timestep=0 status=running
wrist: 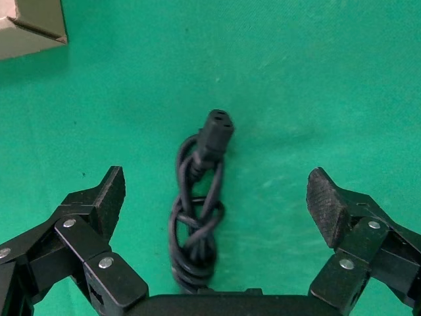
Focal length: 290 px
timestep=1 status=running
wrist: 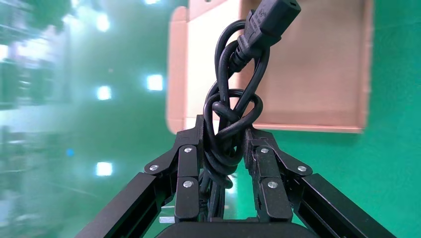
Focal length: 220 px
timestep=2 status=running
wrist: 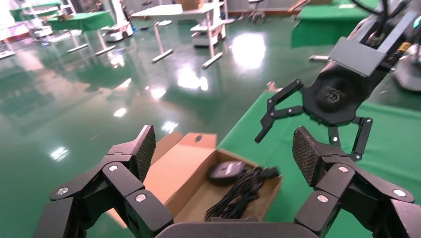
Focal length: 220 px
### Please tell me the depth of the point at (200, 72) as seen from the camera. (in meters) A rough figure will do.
3.09 meters

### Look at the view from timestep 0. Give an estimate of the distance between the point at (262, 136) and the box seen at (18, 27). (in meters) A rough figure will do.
0.19 meters

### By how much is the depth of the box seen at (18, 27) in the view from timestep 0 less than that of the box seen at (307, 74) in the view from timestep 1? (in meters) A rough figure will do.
0.16 meters

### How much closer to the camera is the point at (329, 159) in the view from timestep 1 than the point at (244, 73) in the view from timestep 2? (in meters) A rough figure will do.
2.54 meters

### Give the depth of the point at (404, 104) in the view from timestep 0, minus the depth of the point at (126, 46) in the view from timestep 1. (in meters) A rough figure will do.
-0.39 meters

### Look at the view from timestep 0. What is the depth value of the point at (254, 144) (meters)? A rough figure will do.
0.23 meters

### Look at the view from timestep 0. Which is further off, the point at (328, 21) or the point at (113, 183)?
the point at (328, 21)

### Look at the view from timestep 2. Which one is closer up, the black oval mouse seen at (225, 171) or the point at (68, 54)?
the black oval mouse seen at (225, 171)

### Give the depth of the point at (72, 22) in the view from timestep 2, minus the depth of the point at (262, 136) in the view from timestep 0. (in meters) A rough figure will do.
3.87 meters

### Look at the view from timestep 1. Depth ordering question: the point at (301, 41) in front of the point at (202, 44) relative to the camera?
yes

